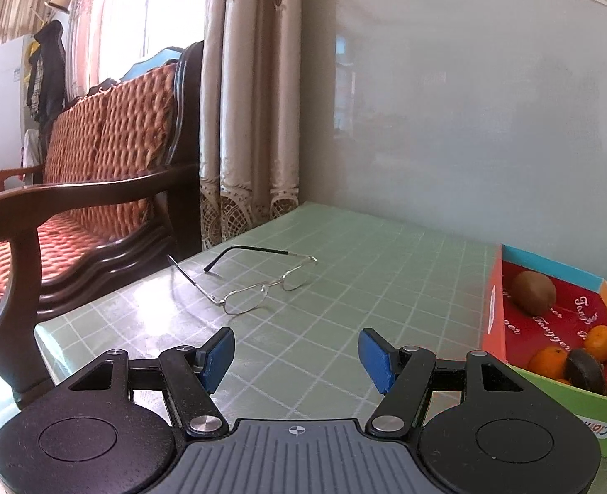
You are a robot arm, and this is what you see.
The camera is separated from the kiwi seen at (533, 293) by 27 centimeters.
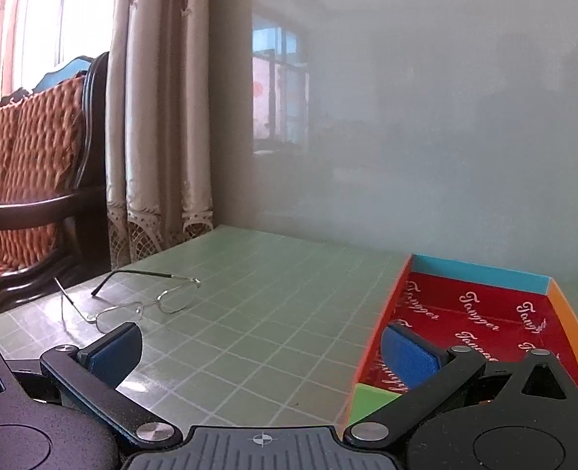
The camera is separated from the surface at (215, 134) by 69 centimeters.
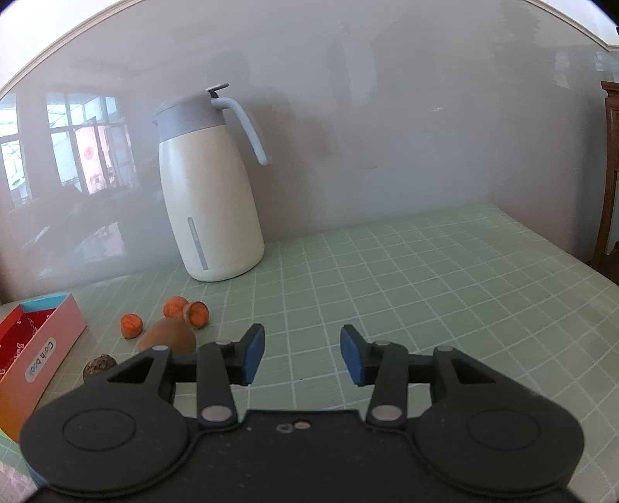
The camera is separated from the kiwi seen at (168, 335) by 24 centimeters.
